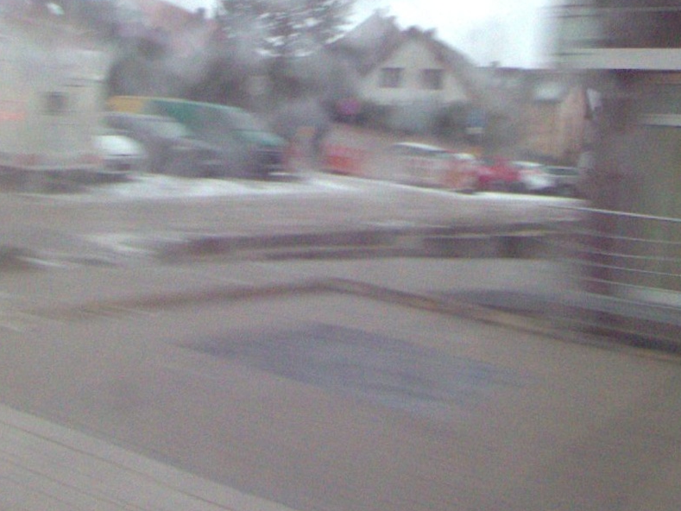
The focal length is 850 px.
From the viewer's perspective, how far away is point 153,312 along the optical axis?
7.53 m

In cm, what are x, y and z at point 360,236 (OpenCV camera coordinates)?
(31, -33, 1412)

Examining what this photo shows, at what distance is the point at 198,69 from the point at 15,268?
105 feet

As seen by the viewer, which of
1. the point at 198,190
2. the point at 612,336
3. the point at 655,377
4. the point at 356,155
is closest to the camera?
the point at 655,377

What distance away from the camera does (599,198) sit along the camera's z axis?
1001 cm

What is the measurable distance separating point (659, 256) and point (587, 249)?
769mm

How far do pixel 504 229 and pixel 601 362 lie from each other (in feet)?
34.3

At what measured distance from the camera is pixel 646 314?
338 inches

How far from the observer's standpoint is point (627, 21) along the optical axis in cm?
959

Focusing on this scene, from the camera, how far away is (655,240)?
9837 mm

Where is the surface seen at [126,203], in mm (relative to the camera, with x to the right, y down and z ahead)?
(-4017, -938, 15665)

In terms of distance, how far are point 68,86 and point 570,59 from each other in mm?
9379

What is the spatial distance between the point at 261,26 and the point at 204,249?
47.0m

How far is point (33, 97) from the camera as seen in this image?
605 inches

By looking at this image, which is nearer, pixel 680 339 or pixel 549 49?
pixel 680 339

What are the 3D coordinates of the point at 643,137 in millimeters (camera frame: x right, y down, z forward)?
(3380, -1288, 9741)

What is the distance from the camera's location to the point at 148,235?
463 inches

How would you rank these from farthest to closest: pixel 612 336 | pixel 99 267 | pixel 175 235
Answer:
pixel 175 235
pixel 612 336
pixel 99 267

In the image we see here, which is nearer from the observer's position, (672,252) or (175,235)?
(672,252)

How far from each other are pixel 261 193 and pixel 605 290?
37.2 feet

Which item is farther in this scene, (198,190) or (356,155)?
(356,155)

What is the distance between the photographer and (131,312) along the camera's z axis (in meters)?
7.37

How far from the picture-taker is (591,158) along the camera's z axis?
1003 centimetres
